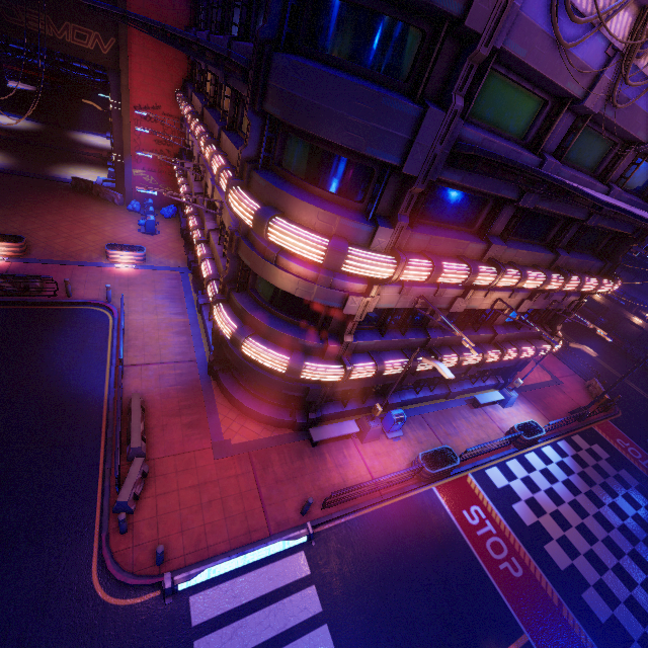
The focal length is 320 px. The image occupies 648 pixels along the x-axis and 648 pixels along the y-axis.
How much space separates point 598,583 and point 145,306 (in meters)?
25.7

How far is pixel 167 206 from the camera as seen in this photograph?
28875 mm

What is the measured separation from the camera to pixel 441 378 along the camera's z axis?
18.6m

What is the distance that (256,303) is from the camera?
12594mm

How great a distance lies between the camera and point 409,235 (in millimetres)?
10320

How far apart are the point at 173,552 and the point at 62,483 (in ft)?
14.8

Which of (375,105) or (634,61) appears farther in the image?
(634,61)

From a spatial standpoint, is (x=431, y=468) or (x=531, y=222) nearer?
(x=531, y=222)

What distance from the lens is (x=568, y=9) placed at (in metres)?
7.02

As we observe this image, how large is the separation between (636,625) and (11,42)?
48764 millimetres

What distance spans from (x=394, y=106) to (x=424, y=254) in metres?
4.54

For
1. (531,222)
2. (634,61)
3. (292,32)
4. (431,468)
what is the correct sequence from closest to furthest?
(292,32), (634,61), (531,222), (431,468)

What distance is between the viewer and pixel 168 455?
1252 cm

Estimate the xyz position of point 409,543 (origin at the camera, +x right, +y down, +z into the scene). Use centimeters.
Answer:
(340, 872, 1288)

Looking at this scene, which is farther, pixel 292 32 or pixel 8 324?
pixel 8 324

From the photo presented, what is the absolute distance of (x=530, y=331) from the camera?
19.0 meters

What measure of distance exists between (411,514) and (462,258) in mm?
10802

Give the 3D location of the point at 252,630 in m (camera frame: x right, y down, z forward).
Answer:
(-2.10, 9.01, 9.53)

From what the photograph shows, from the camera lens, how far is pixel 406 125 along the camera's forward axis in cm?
798

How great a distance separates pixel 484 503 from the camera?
15398 millimetres

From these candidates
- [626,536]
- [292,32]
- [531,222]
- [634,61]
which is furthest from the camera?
[626,536]

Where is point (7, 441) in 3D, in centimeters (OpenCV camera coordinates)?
(-1112, 415, 1139)

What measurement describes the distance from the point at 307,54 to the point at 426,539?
1712 centimetres
